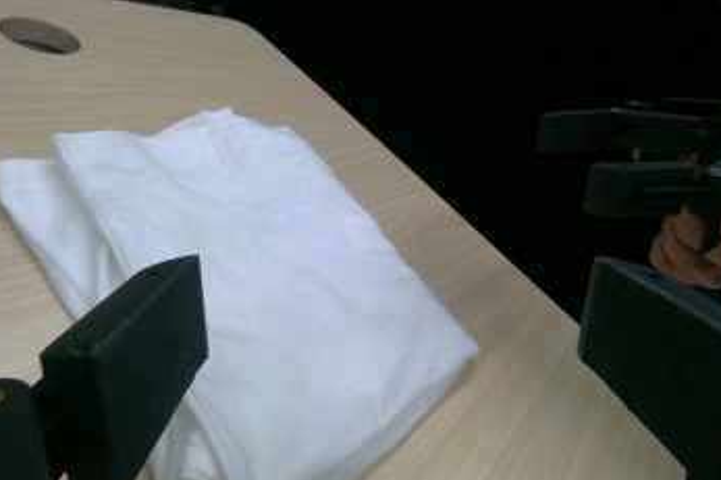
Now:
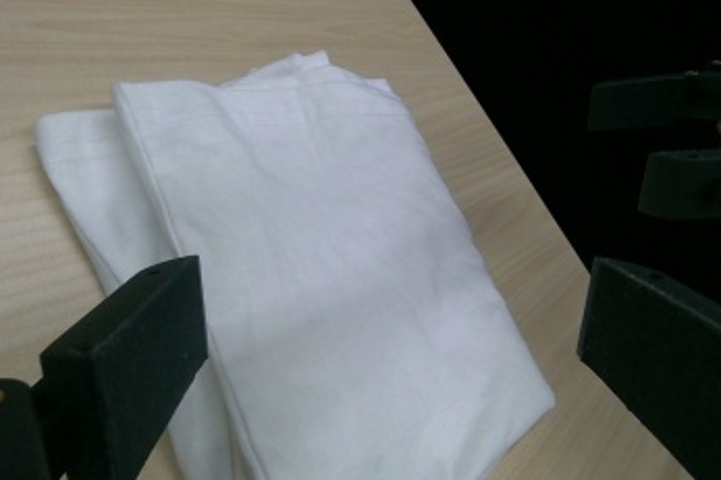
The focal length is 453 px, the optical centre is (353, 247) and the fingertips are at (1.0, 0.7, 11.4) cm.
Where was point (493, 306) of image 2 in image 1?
[407, 279]
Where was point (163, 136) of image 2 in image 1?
[94, 165]
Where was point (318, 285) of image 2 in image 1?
[241, 269]
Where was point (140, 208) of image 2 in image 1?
[79, 220]
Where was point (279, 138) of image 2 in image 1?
[196, 167]
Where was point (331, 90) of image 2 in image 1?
[236, 131]
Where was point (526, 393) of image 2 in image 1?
[447, 340]
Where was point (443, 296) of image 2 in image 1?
[357, 273]
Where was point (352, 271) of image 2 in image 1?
[269, 256]
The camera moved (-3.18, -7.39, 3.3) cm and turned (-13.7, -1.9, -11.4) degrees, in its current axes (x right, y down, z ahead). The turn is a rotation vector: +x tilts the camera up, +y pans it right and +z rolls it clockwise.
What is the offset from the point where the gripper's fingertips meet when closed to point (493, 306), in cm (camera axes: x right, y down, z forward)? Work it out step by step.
Match in image 1: (407, 279)
Lens distortion: small
Corrected for the turn = (407, 279) rotated by (13.7, 1.9, 11.4) degrees = (426, 182)
Parallax in y = 182 - 306 = -124 px
Pixels from centre = 182 - 247 = -65 px
Depth = (focal length * move down - pixels from centre * move ahead) / parallax = (453 * (-7.39) - (-65) * 3.3) / (-124) = (-3347.67 - (-214.5)) / (-124) = -3133.17 / (-124) = 25.3 cm
Right of the camera = (x - centre x) * depth / focal length = (493 - 353) * 25.3 / 453 = 7.8 cm
Down from the camera = (y - centre y) * depth / focal length = (306 - 247) * 25.3 / 453 = 3.3 cm
From the fingertips = (right, down, depth) - fingertips = (7.8, 3.3, 25.3) - (1.0, 0.7, 11.4) = (6.8, 2.6, 13.9) cm
If I closed now, would that point be between the fingertips? no
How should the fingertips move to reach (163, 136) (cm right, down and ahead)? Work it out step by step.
Match in image 1: (94, 165)
Lens distortion: small
Corrected for the turn = (94, 165) rotated by (13.7, 1.9, 11.4) degrees = (125, -5)
Parallax in y = -5 - 136 = -141 px
Pixels from centre = -5 - 247 = -252 px
Depth = (focal length * move down - pixels from centre * move ahead) / parallax = (453 * (-7.39) - (-252) * 3.3) / (-141) = (-3347.67 - (-831.6)) / (-141) = -2516.07 / (-141) = 17.8 cm
Right of the camera = (x - centre x) * depth / focal length = (163 - 353) * 17.8 / 453 = -7.5 cm
Down from the camera = (y - centre y) * depth / focal length = (136 - 247) * 17.8 / 453 = -4.4 cm
From the fingertips = (right, down, depth) - fingertips = (-7.5, -4.4, 17.8) - (1.0, 0.7, 11.4) = (-8.5, -5.1, 6.4) cm
If I closed now, would that point be between the fingertips? no
